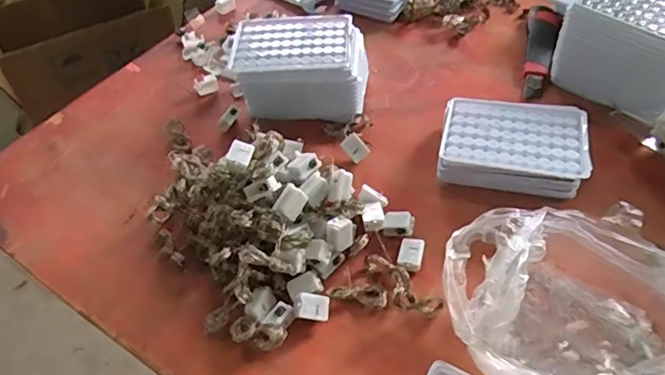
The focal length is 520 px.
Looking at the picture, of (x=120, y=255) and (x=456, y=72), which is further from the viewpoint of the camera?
(x=456, y=72)

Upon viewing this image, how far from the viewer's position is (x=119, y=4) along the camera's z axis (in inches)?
56.20

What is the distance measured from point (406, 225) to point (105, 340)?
0.76 m

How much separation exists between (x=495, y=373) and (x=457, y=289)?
0.212 ft

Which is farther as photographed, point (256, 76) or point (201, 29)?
point (201, 29)

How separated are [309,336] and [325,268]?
2.23 inches

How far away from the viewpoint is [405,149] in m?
0.55

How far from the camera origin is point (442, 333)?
0.41m

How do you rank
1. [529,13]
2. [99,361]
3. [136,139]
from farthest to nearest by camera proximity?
[99,361], [529,13], [136,139]

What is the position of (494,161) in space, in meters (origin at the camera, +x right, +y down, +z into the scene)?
(0.149, -0.024, 0.470)

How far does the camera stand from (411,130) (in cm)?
56.6

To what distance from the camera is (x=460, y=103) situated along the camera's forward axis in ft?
1.73

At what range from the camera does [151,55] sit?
0.69 metres

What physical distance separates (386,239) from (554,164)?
0.16m

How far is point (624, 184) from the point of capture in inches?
19.95

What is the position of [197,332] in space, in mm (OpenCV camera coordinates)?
(-109, 118, 424)

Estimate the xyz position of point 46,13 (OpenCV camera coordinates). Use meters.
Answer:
(-0.701, -0.426, 1.280)

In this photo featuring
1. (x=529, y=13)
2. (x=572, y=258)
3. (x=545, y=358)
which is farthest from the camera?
(x=529, y=13)

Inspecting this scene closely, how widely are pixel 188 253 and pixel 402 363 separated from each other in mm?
216

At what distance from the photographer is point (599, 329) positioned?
0.41 metres

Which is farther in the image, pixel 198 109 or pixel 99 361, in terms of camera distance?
pixel 99 361

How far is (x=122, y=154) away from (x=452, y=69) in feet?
1.32

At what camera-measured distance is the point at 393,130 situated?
56.8cm
